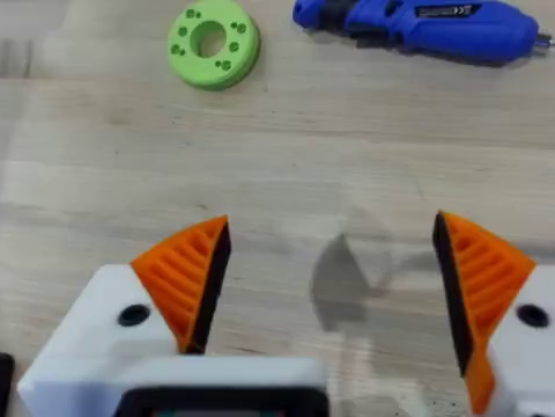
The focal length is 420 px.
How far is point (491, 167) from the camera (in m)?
0.358
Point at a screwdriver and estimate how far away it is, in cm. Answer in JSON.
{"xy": [481, 30], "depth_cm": 33.4}
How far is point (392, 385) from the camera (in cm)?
35.4
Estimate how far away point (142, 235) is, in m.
0.416
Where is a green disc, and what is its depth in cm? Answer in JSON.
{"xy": [214, 71], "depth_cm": 39.8}
